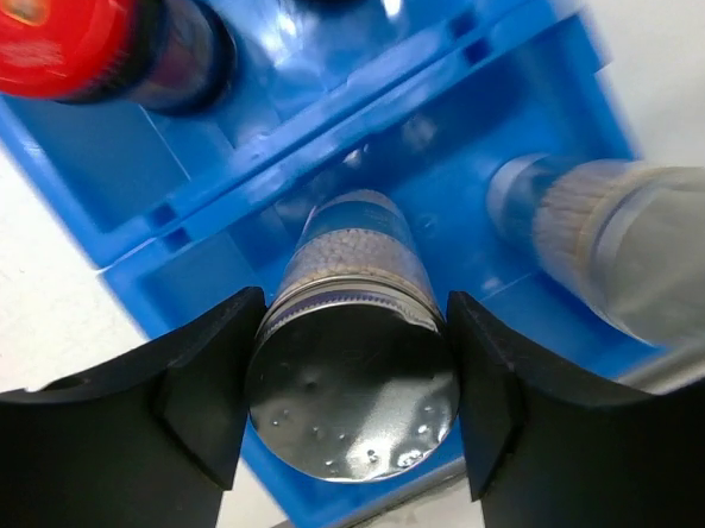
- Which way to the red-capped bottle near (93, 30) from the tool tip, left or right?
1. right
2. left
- 2.
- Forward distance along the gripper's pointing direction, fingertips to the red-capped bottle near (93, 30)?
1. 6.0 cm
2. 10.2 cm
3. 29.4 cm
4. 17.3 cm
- 1.
